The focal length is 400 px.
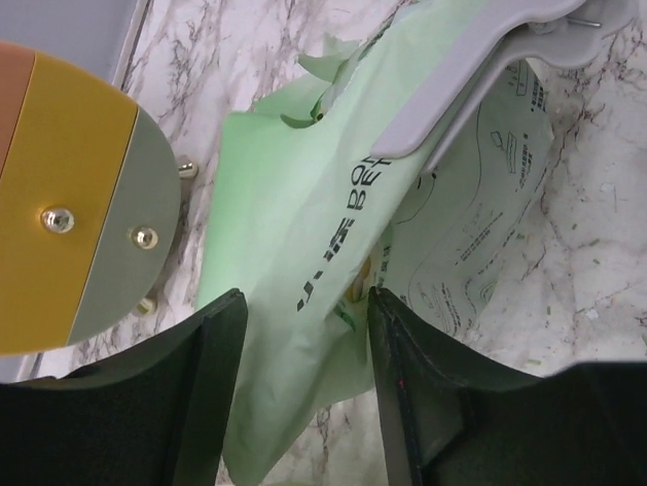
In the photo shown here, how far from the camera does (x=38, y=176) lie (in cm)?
29.3

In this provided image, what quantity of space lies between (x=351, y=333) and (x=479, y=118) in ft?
0.37

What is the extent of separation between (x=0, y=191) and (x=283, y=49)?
0.896 ft

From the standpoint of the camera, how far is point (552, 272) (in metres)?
0.27

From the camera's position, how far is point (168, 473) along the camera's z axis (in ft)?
0.25

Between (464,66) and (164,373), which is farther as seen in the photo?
(464,66)

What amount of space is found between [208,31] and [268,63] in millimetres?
109

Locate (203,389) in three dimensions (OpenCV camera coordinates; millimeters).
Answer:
(-28, 34, 94)

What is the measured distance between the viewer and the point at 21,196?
0.29m

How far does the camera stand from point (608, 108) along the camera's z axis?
0.27 meters

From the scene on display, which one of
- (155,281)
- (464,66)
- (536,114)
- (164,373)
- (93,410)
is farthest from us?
(155,281)

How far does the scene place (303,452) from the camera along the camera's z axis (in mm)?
331

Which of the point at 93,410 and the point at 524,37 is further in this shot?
the point at 524,37

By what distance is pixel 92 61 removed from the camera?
51.9cm

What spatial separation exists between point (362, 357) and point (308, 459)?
0.23 m

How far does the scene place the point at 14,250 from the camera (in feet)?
0.96

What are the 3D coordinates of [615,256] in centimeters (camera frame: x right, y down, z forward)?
(18.6, 0.9, 25.3)

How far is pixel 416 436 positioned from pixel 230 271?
98 mm

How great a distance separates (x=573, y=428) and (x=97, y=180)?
367 millimetres

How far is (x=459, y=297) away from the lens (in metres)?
0.21

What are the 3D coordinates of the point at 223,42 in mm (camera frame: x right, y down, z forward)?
(-111, -221, 446)

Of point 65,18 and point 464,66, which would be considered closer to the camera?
point 464,66

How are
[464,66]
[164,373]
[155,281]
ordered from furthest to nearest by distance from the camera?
[155,281] → [464,66] → [164,373]
